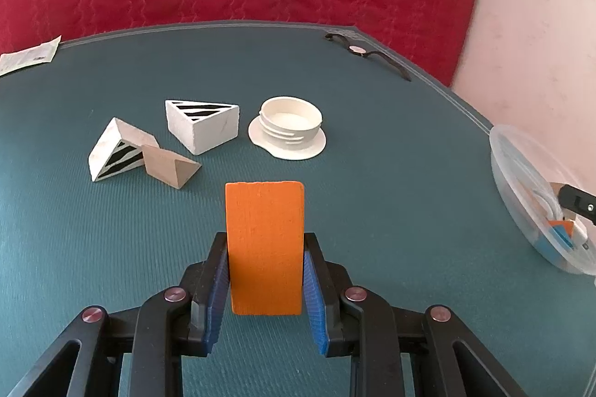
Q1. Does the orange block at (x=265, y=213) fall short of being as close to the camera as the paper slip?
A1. No.

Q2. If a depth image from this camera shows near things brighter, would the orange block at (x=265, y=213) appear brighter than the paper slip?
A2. Yes.

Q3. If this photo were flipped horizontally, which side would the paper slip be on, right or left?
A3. Right.

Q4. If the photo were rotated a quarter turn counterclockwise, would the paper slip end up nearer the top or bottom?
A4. Bottom.

